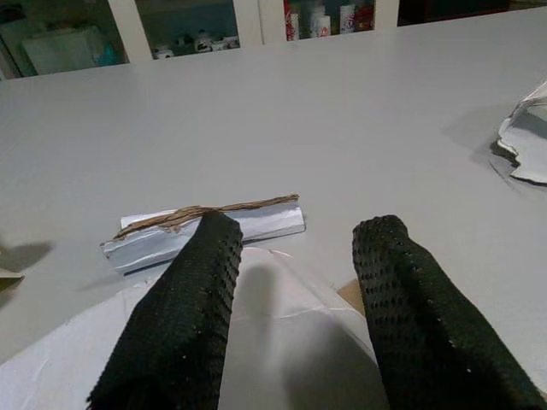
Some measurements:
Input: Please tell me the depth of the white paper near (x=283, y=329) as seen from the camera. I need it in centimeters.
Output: 12.4cm
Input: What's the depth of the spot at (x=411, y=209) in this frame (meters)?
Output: 0.178m
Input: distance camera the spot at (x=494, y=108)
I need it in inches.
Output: 10.2in
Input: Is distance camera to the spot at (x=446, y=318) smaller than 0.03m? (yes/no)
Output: no
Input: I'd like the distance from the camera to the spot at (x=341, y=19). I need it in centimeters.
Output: 94.7cm
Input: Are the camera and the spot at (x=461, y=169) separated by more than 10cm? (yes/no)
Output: yes
